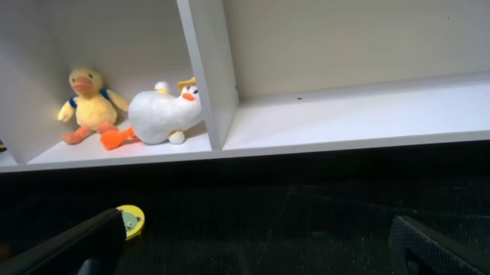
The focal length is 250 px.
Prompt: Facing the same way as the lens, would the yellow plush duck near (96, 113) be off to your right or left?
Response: left

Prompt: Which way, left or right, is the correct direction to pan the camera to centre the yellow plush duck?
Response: left

